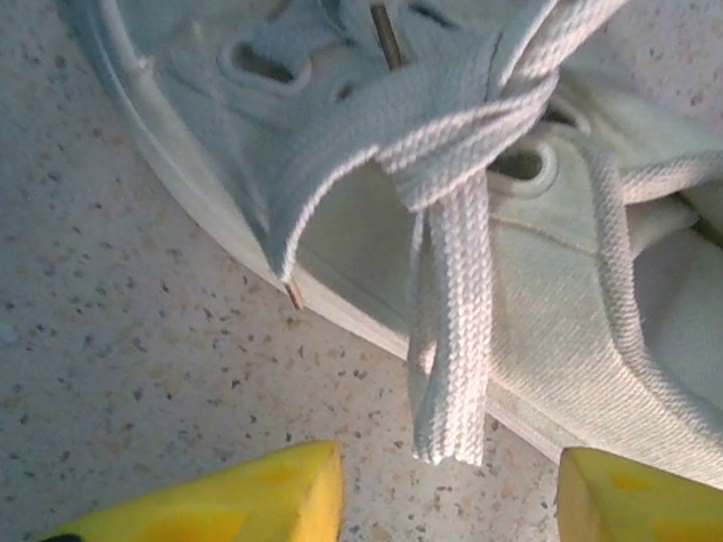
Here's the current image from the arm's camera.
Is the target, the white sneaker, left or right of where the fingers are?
right
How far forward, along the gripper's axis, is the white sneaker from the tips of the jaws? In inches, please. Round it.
approx. 1 inch
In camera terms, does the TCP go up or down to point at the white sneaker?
up
